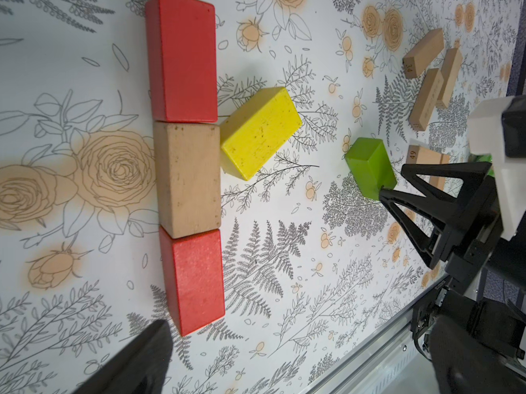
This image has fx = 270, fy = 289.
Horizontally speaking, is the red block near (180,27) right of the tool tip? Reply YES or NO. NO
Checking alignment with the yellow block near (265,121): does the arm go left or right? That's left.
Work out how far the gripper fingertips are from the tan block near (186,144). The fingertips are 10.3 cm from the tan block near (186,144).
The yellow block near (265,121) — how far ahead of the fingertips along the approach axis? It's 10.9 cm.
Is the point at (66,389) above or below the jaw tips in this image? The point at (66,389) appears below the jaw tips in the image.
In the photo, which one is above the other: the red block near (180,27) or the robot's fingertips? The red block near (180,27) appears above the robot's fingertips in the photo.
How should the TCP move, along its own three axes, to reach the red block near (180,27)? Measured from the fingertips in the gripper's frame, the red block near (180,27) lies 5.8 cm to the left, 9.2 cm up and 8.8 cm forward.
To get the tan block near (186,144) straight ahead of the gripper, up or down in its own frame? To aim directly at the tan block near (186,144), the end effector must shift, in its own frame, up.
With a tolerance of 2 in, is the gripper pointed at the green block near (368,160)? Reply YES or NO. NO
